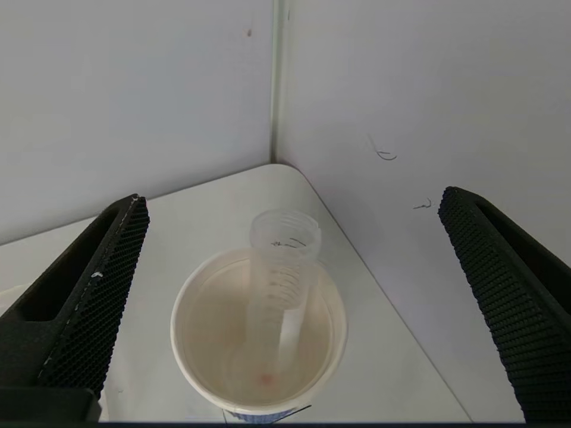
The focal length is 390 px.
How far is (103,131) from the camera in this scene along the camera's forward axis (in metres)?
0.27

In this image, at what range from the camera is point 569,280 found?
8.7 centimetres

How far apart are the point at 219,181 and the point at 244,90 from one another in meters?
0.08

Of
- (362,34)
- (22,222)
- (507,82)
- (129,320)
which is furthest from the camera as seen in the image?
(22,222)

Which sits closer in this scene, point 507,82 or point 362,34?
point 507,82

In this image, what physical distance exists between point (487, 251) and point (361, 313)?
0.600 feet

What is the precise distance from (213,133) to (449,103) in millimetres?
201

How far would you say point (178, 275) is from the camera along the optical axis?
284 mm

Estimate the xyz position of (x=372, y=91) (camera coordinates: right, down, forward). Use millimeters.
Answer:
(47, -67, 216)

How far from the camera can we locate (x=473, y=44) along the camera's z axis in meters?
0.15

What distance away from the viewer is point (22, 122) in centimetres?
23.9

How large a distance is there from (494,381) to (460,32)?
0.553 feet

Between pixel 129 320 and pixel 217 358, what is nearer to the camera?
pixel 217 358

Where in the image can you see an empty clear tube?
(282,274)

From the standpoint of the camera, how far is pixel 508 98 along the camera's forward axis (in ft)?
0.47

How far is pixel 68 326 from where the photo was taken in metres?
0.07

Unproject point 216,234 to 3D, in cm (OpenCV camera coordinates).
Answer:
(-5.6, 1.7, 31.0)

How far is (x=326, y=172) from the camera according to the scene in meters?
0.31
